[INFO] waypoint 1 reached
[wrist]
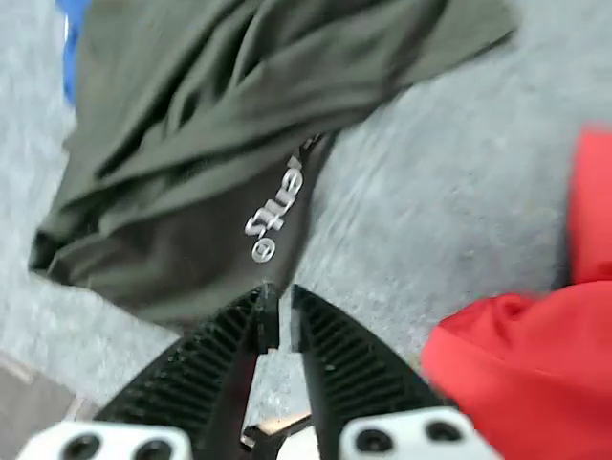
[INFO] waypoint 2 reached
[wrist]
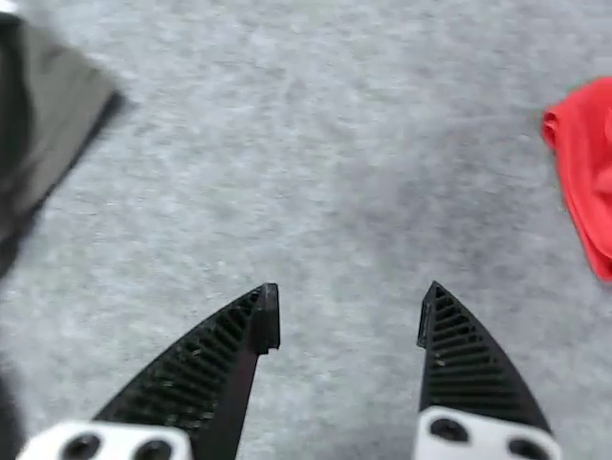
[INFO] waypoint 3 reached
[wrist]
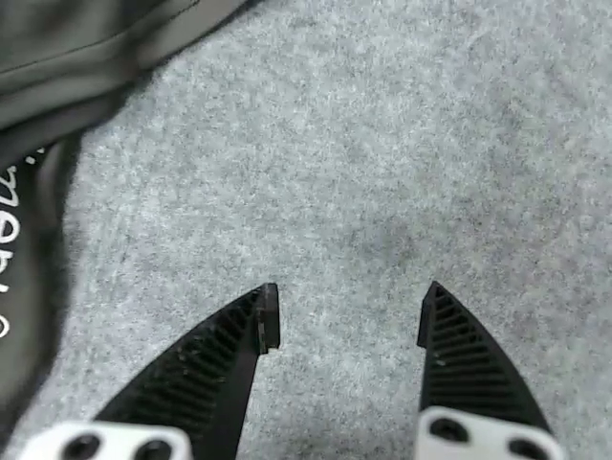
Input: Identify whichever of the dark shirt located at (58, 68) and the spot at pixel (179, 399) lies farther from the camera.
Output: dark shirt located at (58, 68)
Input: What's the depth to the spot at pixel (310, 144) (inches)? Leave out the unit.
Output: 7.6
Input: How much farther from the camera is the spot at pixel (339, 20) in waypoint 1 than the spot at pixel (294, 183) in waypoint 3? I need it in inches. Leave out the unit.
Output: 1.2
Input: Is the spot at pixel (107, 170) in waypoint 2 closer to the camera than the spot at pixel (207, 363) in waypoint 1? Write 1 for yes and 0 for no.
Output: 0
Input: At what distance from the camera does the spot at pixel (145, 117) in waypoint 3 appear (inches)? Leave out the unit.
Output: 7.4
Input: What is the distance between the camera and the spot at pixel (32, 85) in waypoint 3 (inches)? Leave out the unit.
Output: 6.2
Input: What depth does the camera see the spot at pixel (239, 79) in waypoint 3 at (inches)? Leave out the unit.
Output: 7.5
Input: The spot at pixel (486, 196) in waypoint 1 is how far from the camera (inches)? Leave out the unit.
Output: 9.8
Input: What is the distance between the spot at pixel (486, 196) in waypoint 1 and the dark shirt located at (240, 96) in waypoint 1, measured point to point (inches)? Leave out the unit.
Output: 5.9
